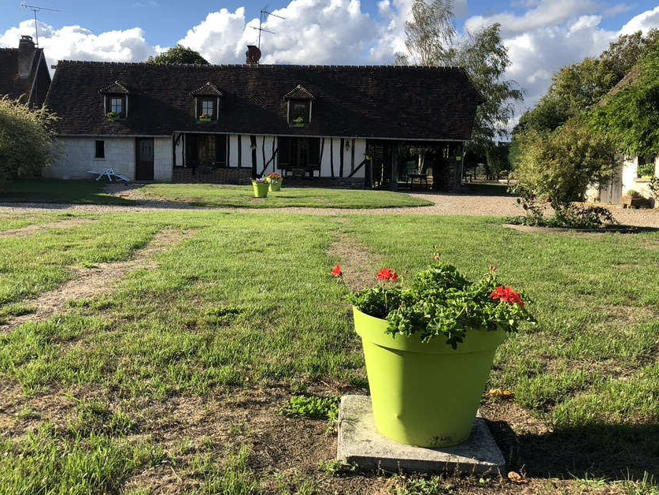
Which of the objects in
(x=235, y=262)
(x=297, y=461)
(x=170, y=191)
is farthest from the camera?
(x=170, y=191)

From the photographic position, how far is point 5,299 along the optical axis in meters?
4.33

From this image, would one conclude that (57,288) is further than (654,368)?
Yes

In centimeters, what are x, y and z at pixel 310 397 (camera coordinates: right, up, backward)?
(-11, -84, -292)

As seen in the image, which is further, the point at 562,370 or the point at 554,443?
the point at 562,370

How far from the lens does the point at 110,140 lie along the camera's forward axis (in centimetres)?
2534

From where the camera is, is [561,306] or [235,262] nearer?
[561,306]

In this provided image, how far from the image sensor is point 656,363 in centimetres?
347

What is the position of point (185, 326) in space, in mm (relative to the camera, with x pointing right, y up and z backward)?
(-1082, -594, -3887)

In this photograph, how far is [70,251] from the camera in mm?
6572

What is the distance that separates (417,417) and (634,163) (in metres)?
20.8

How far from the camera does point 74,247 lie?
6.98 meters

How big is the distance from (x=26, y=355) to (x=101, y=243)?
170 inches

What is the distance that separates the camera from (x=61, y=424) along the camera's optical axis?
2454 millimetres

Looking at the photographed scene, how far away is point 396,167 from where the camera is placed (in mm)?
25872

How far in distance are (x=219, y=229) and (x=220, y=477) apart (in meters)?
7.35

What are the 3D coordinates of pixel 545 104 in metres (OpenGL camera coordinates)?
(15.20, 10.08, -37.13)

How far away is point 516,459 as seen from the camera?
2.38 metres

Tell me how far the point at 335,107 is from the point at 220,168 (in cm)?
633

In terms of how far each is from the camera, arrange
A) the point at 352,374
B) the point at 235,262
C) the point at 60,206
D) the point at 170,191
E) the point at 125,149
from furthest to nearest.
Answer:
the point at 125,149 → the point at 170,191 → the point at 60,206 → the point at 235,262 → the point at 352,374

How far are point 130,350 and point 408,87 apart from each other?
2529cm

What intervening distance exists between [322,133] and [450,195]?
6.71 m

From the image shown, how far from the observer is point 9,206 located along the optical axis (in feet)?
43.0
